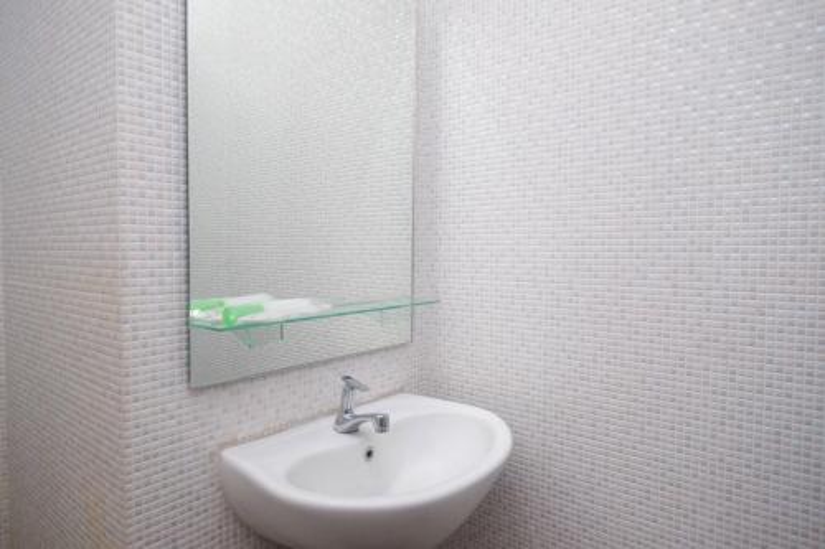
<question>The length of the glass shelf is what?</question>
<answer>About 0.42 m.</answer>
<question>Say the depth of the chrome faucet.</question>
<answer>About 1.24 m.</answer>
